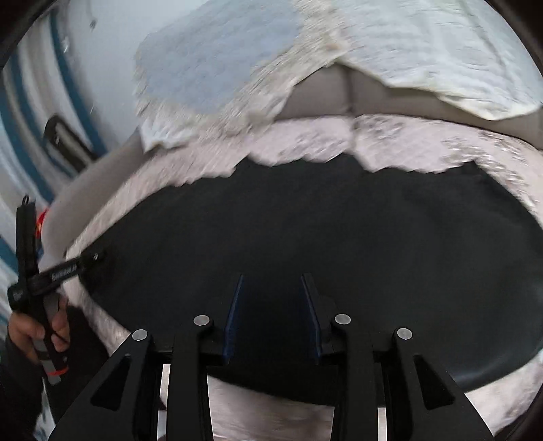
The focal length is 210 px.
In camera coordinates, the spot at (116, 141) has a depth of 1166 millimeters.
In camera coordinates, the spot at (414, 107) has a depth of 332 millimeters.
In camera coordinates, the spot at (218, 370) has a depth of 119 millimeters.
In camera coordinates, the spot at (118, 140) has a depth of 1175 millimeters.
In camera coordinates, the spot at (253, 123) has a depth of 488 millimeters.
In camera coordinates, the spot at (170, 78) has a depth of 483 millimeters.
